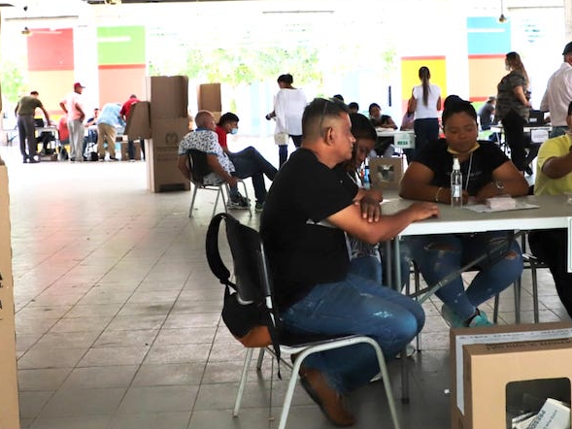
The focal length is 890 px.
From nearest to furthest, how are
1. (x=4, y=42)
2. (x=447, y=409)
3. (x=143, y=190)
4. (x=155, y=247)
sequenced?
(x=447, y=409)
(x=155, y=247)
(x=143, y=190)
(x=4, y=42)

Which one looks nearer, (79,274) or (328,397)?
(328,397)

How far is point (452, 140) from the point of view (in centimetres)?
363

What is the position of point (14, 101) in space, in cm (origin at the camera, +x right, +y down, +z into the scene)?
(-733, -305, 2396)

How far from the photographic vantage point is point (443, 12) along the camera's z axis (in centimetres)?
2109

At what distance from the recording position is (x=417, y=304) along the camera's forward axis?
286 centimetres

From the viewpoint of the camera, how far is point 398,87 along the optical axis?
22017mm

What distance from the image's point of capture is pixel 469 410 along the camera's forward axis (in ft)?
7.89

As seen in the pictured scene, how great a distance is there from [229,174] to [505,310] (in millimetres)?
3945

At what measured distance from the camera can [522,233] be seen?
360 cm

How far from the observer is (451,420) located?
2759mm

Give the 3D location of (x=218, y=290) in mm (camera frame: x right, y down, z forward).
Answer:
(-379, 424, 4990)

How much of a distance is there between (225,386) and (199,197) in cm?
702

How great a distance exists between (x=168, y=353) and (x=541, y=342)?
1.77 metres

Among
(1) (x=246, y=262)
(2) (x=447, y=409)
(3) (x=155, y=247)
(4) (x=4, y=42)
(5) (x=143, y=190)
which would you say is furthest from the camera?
(4) (x=4, y=42)

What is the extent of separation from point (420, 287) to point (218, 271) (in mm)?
2113

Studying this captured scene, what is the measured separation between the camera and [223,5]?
2071 cm

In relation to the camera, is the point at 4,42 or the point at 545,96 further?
the point at 4,42

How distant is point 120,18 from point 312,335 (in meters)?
20.1

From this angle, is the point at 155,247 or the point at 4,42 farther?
the point at 4,42

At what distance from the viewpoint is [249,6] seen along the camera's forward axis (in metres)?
20.9

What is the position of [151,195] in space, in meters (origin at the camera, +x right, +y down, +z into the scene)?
(-1.61, -0.23, 10.66)

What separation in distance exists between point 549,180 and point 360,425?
1.50 meters
